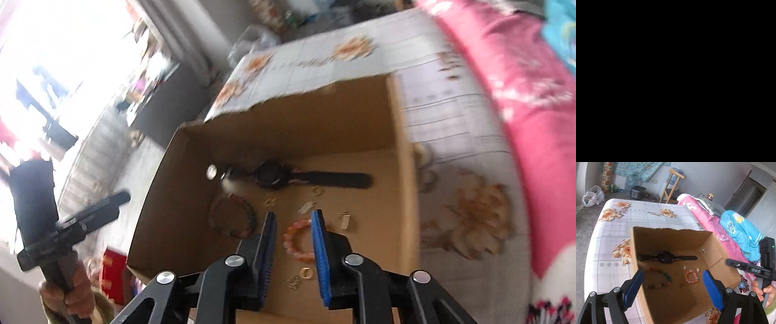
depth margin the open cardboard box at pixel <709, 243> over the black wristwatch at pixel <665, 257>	2.6 inches.
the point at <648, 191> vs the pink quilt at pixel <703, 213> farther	The point at <648, 191>.
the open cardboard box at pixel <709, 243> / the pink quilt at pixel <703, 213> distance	15.3 inches.
